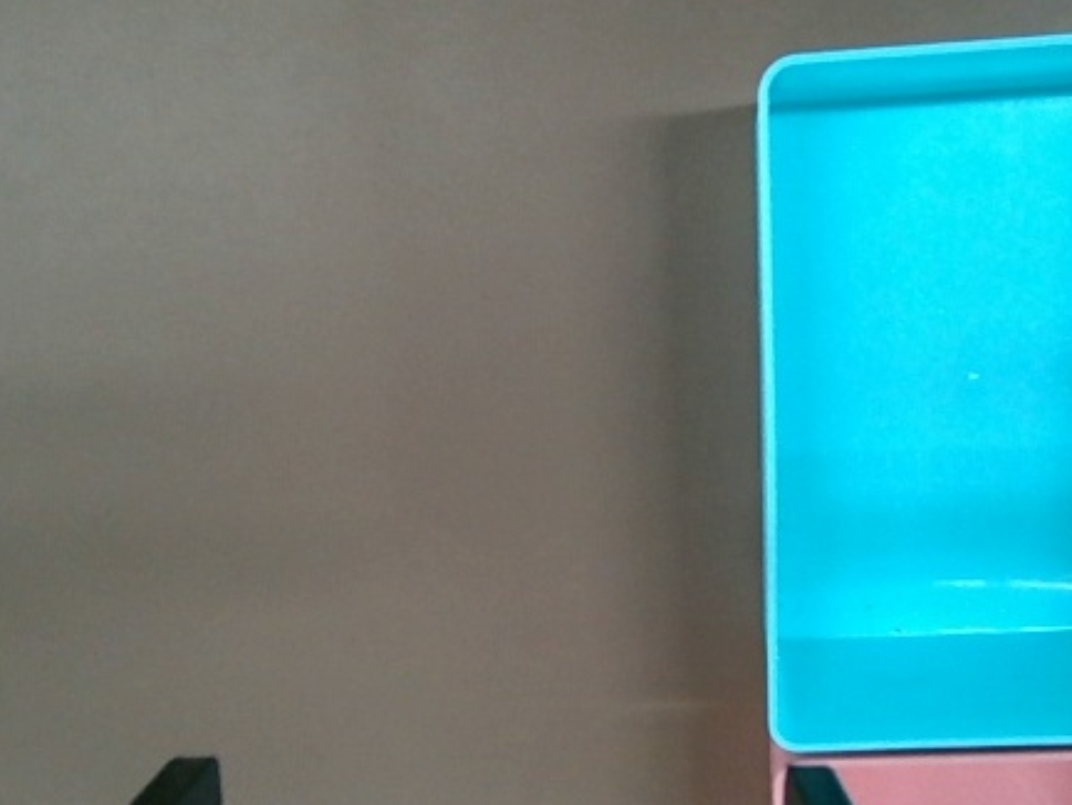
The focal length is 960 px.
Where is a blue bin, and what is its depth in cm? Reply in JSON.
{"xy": [1055, 258], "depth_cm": 49.3}
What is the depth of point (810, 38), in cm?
47.7
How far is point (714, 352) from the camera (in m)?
0.518
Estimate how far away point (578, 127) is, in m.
0.495
